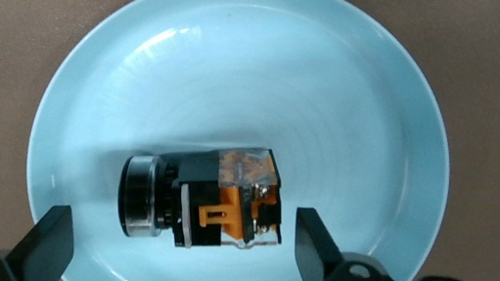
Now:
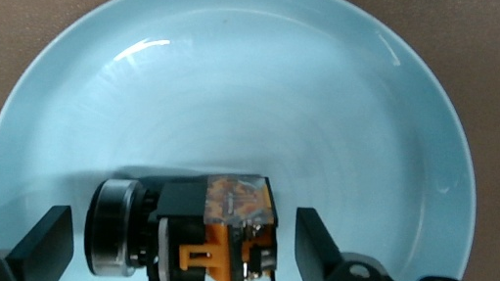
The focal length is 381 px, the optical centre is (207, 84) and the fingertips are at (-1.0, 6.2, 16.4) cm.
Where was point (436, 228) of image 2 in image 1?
[419, 188]
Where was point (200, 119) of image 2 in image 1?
[211, 101]
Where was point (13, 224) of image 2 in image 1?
[53, 197]
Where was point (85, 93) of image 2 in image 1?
[110, 83]
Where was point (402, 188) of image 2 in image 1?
[388, 156]
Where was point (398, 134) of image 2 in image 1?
[384, 110]
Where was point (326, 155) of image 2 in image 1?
[321, 129]
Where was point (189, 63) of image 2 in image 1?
[199, 52]
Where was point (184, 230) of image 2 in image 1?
[203, 191]
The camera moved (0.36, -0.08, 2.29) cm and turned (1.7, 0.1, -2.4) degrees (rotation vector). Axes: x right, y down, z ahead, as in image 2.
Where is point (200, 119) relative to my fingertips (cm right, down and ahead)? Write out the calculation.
Same point in image 1: (211, 101)
Lens distortion: small
With the camera's turn undone = (211, 101) rotated by (-1.7, -0.1, 2.4) degrees = (209, 112)
Parallax in x = 209 - 200 = 9 px, too small to triangulate
Depth by eye ≈ 15.0 cm
Right of the camera = (x - centre x) · depth / focal length = (200 - 207) · 15.0 / 381 = -0.3 cm
Down from the camera = (y - centre y) · depth / focal length = (119 - 84) · 15.0 / 381 = 1.4 cm
From the fingertips = (right, down, depth) - fingertips = (-0.3, 1.4, 15.0) - (-1.0, 6.2, 16.4) = (0.7, -4.8, -1.4) cm
Would closing now pinch that exact spot? no
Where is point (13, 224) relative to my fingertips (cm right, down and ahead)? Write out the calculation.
Same point in image 1: (53, 197)
Lens distortion: small
With the camera's turn undone = (53, 197) rotated by (-1.7, -0.1, 2.4) degrees = (46, 203)
Parallax in x = 46 - 13 = 33 px
Pixels from centre = 46 - 207 = -161 px
Depth = (focal length · move right - pixels from centre · move ahead) / parallax = (381 · 0.36 - (-161) · 2.29) / 33 = (137.16 - (-368.69)) / 33 = 505.85 / 33 = 15.3 cm
Right of the camera = (x - centre x) · depth / focal length = (13 - 207) · 15.3 / 381 = -7.8 cm
Down from the camera = (y - centre y) · depth / focal length = (224 - 84) · 15.3 / 381 = 5.6 cm
From the fingertips = (right, down, depth) - fingertips = (-7.8, 5.6, 15.3) - (-1.0, 6.2, 16.4) = (-6.8, -0.6, -1.1) cm
Would closing now pinch that exact spot? no
